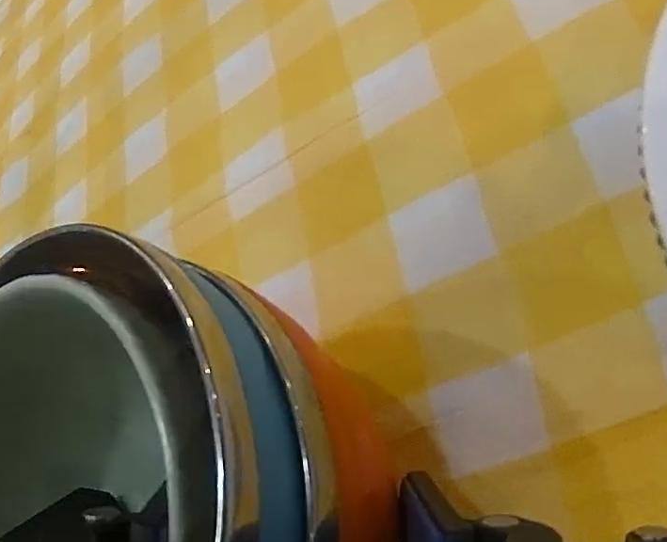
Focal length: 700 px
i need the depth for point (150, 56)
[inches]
The depth is 14.1 inches.
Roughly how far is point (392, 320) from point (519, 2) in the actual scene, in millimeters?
I'd say 116 millimeters.
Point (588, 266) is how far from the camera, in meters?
Close to 0.186 meters.
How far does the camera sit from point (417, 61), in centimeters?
Its depth is about 24.3 centimeters.
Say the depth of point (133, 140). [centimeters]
Maybe 34.4 centimeters.
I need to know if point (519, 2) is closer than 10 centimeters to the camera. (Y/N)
N.
